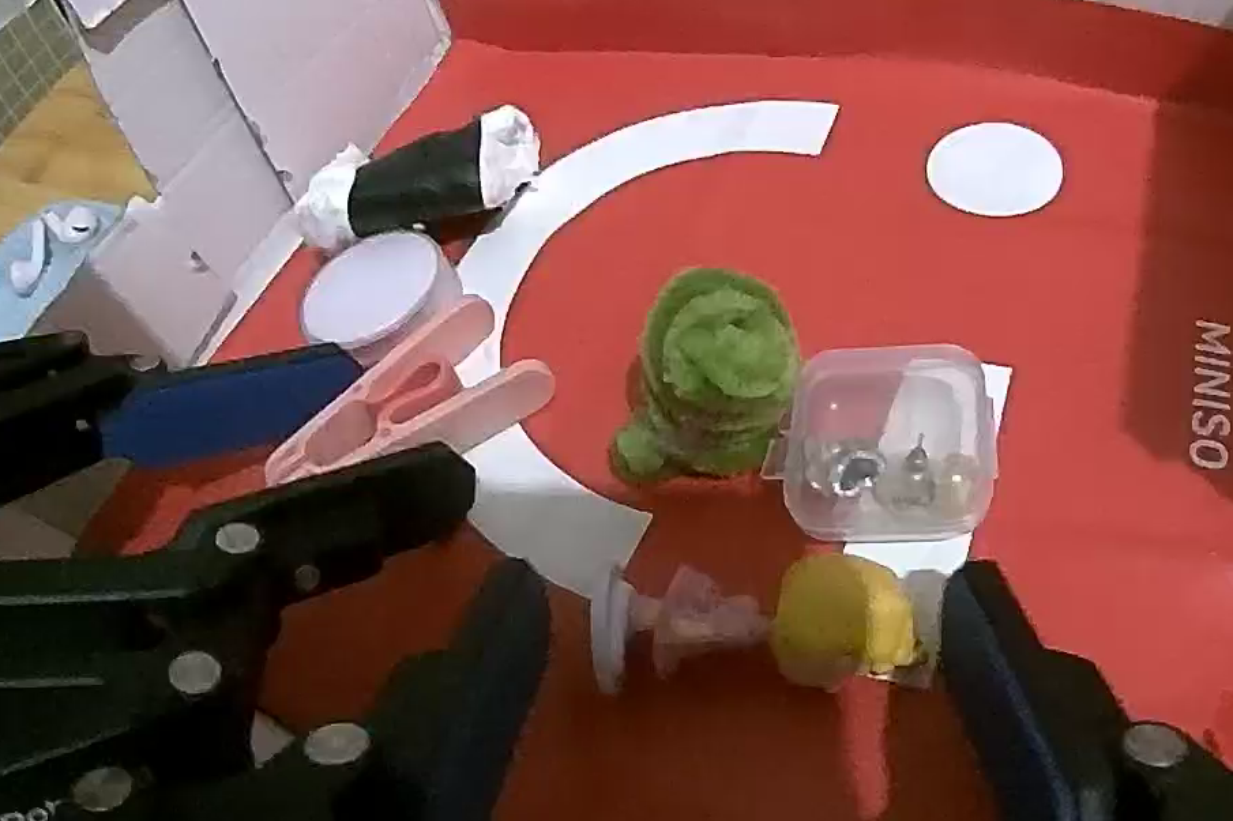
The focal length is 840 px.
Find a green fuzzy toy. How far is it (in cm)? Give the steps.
Position in the image: (718, 346)
Edge pixels: (686, 472), (742, 275)
Apparent size = sqrt((742 - 686)^2 + (472 - 275)^2) = 205 px
Physical size ≈ 3.5 cm
Depth = focal length * physical size / apparent size = 840 * 3.5 / 205 = 14.3 cm
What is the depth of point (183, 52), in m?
0.17
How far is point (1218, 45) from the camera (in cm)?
16.9
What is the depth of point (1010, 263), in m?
0.17
